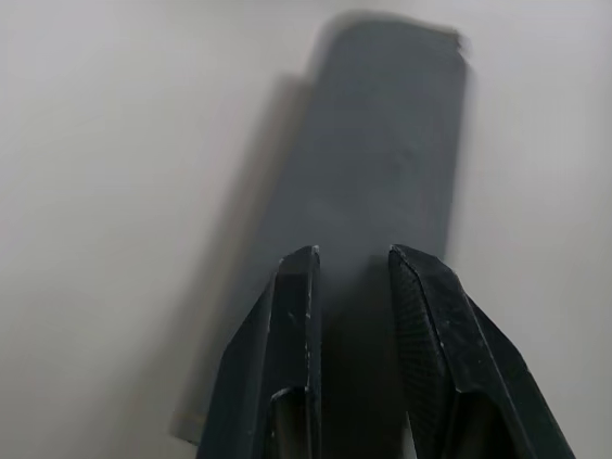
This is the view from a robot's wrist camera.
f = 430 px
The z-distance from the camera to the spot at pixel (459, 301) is 71 mm.
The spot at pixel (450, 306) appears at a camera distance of 70 mm.
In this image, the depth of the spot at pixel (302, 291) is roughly 73 mm.
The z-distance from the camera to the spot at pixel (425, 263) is 81 mm.
